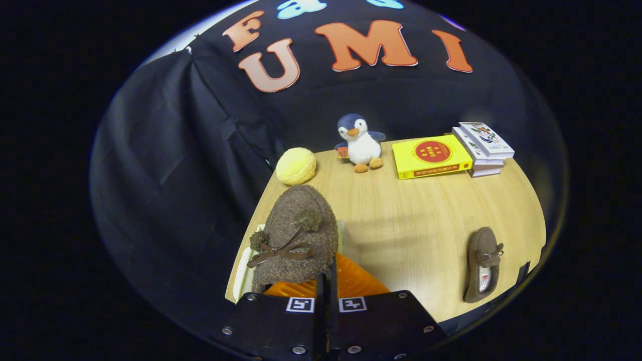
Prompt: Am I right that the yellow book @ x=431, y=156 is closer to the camera than the yellow round plush @ x=296, y=165, or not?
Response: yep

Prompt: Am I right that the surface at x=227, y=117 is closer to the camera than the penguin toy @ x=360, y=143, or not?
Response: nope

Prompt: Am I right that the wooden table @ x=411, y=220 is closer to the camera than the storage box @ x=245, y=271, or not?
Response: nope

Prompt: Am I right that the surface at x=318, y=184 is closer to the camera than the surface at x=452, y=165, or not?
Response: nope

